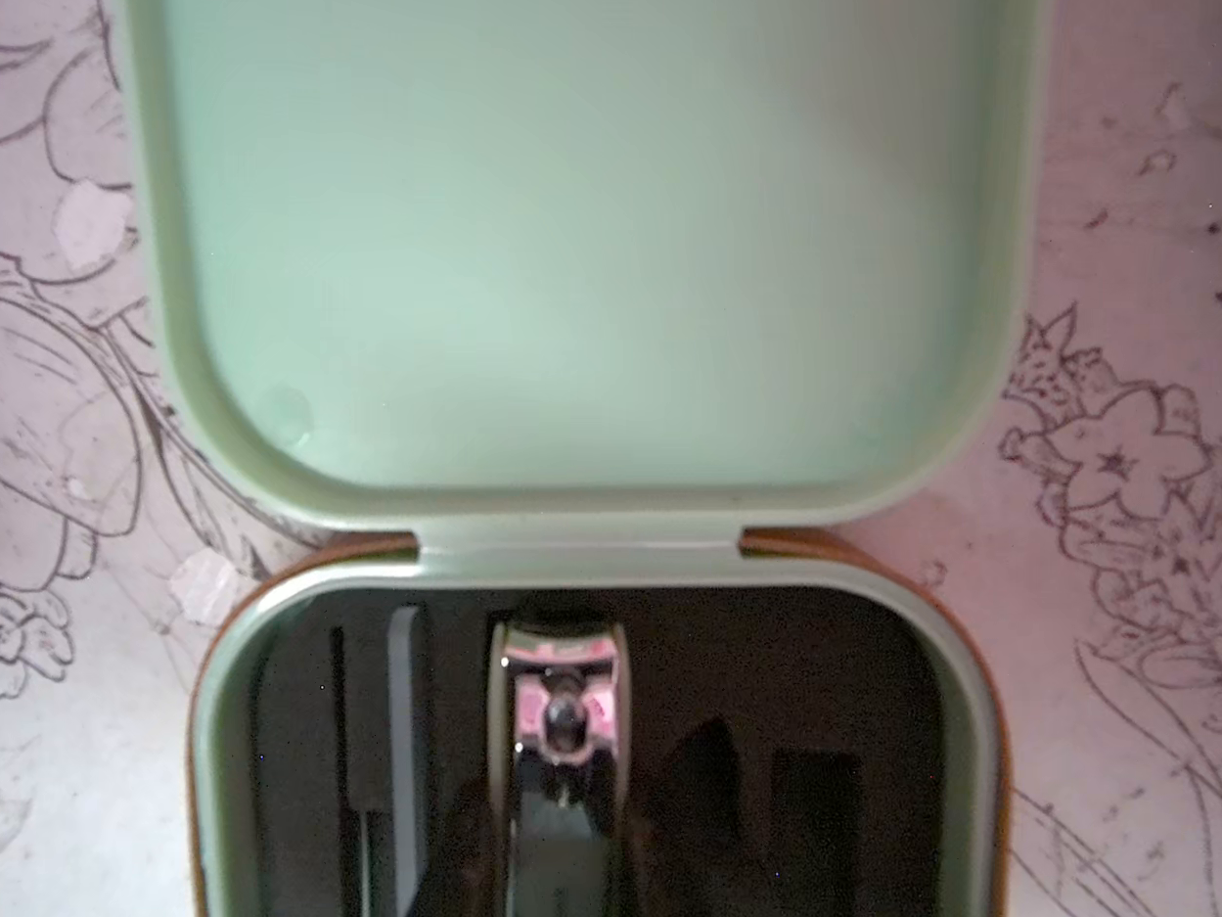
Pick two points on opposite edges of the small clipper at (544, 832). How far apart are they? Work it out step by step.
Physical size ≈ 1.4 cm
Edges: (503, 832), (616, 832)
Size in pixels = 616 − 503 = 113 px
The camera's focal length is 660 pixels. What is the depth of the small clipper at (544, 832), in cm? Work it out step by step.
Depth = focal length × physical size ÷ size in pixels = 660 × 1.4 ÷ 113 = 8.2 cm
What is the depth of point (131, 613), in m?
0.11
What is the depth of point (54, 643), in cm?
11.3
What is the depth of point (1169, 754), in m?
0.10
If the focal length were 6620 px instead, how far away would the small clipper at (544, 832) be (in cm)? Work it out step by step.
Depth = focal length × physical size ÷ size in pixels = 6620 × 1.4 ÷ 113 = 82.0 cm
